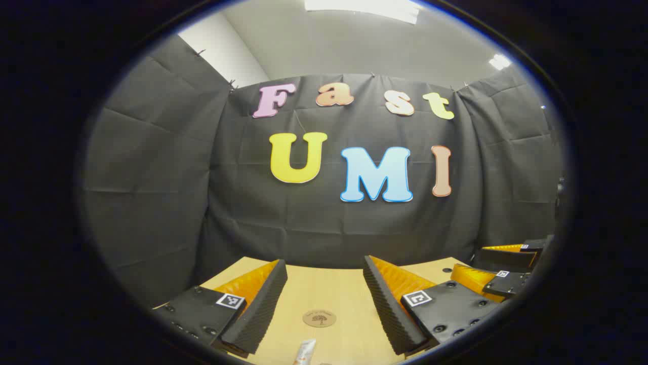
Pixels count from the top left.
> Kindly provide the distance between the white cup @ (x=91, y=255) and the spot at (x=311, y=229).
Not in the image.
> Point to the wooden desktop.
(x=324, y=289)
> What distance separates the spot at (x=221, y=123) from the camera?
0.961 m.
